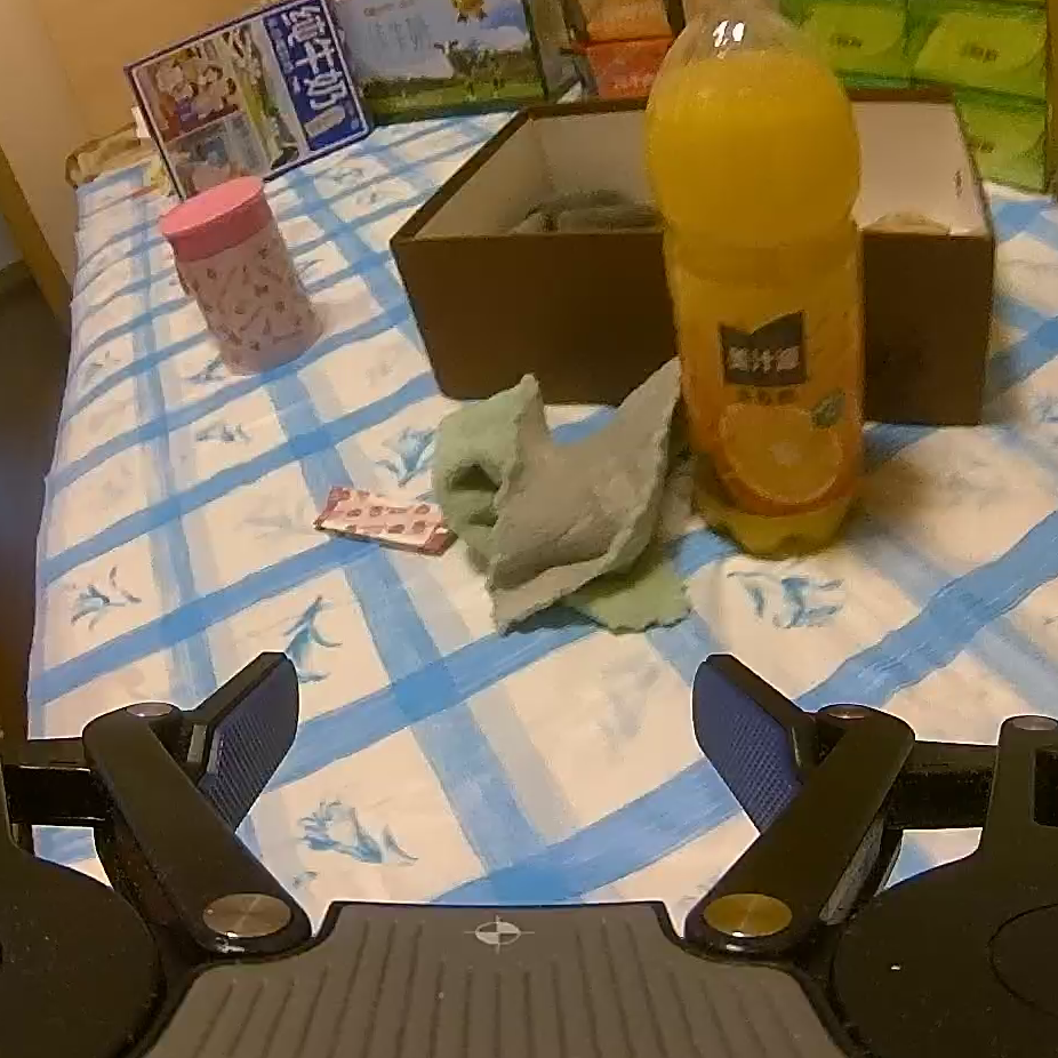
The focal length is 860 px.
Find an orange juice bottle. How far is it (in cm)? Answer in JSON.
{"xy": [748, 130], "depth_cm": 28.8}
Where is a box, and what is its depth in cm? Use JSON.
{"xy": [564, 305], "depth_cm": 47.6}
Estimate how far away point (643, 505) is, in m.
0.393
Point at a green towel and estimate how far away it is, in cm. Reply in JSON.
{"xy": [558, 522], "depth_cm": 39.8}
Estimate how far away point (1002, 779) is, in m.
0.070
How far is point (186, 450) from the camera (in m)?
0.600
